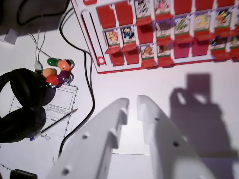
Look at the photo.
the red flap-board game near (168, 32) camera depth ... 24 centimetres
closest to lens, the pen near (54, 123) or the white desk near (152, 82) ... the white desk
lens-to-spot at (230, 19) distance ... 21 centimetres
